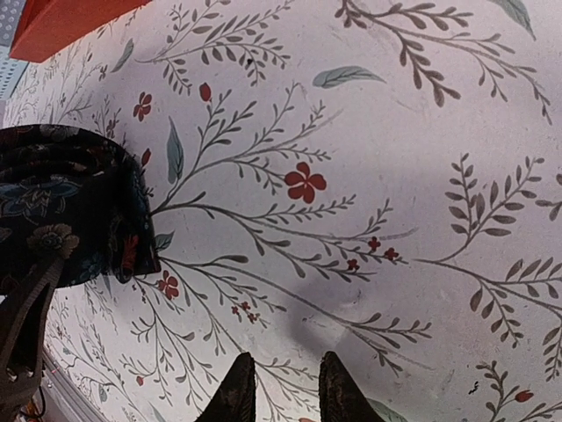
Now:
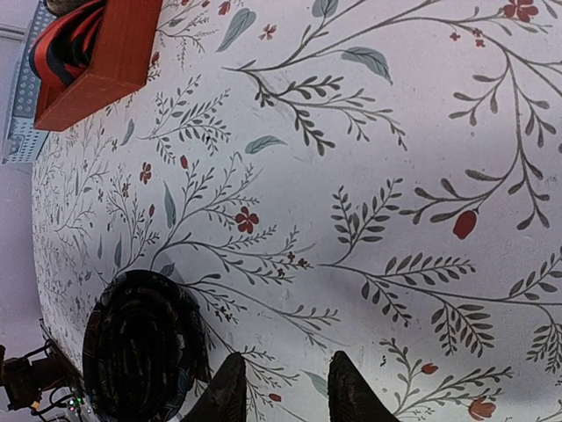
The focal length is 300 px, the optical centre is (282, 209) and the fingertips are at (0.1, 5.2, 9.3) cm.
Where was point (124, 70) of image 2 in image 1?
out of view
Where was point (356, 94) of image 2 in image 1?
[490, 38]
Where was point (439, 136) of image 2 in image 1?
out of view
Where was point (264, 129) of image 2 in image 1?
[349, 57]
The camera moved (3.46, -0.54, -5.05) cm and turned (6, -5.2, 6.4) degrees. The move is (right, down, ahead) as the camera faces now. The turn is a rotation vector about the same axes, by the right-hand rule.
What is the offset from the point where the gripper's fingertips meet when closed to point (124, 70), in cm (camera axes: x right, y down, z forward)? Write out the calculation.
Same point in image 1: out of view, so can't triangulate
Depth by eye ≈ 19.2 cm
Right of the camera ≈ -12.2 cm
Down from the camera ≈ -10.6 cm
Offset = (right, down, depth) − fingertips = (-12.2, -10.6, 19.2) − (0.1, 5.2, 9.3) = (-12.3, -15.8, 9.9) cm
Between the fingers? no
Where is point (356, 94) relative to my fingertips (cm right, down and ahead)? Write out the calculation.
Same point in image 1: (490, 38)
Lens distortion: too large to triangulate
Depth by eye ≈ 11.8 cm
Right of the camera ≈ 3.1 cm
Down from the camera ≈ -4.8 cm
Offset = (right, down, depth) − fingertips = (3.1, -4.8, 11.8) − (0.1, 5.2, 9.3) = (3.0, -10.0, 2.5) cm
Between the fingers? no
